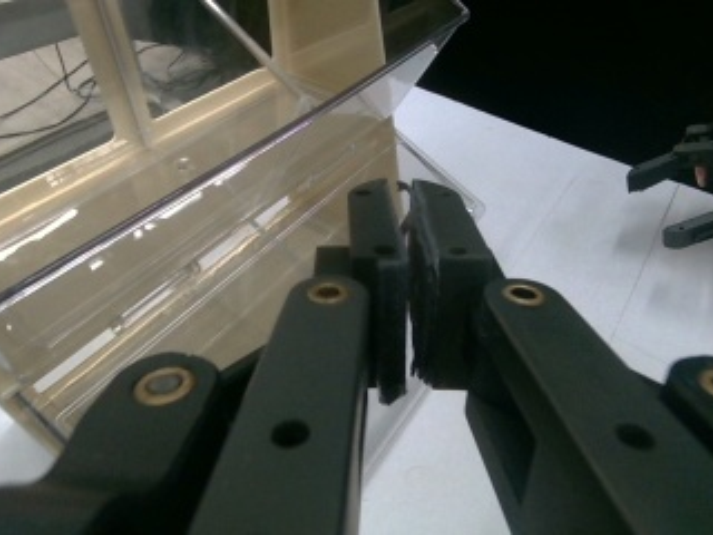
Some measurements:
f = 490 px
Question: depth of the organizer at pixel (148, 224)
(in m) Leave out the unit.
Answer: 0.145

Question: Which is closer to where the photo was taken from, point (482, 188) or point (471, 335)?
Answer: point (471, 335)

